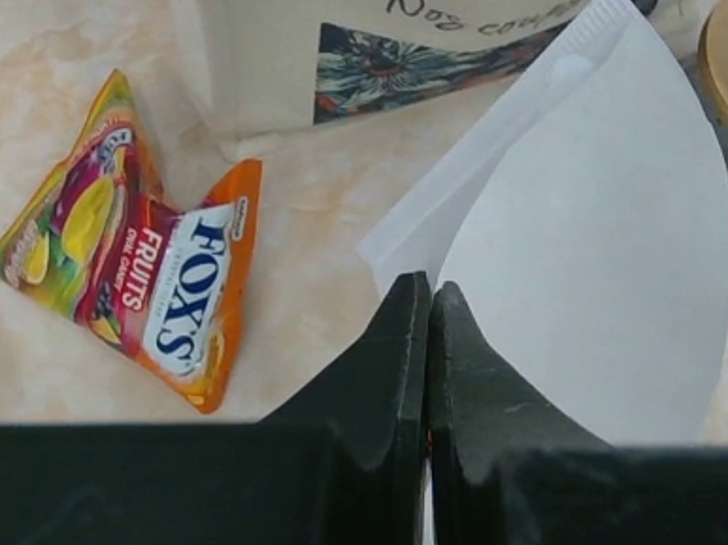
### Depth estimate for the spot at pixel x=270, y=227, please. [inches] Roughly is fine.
I'd estimate 18 inches.

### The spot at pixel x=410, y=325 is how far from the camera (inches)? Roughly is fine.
The spot at pixel x=410, y=325 sits about 5 inches away.

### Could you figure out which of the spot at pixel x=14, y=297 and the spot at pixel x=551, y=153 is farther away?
That would be the spot at pixel x=14, y=297.

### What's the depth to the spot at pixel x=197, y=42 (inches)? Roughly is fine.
Depth: 13 inches.

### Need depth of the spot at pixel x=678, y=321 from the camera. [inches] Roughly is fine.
Maybe 6 inches.

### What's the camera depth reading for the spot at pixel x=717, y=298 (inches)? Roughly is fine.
About 7 inches.

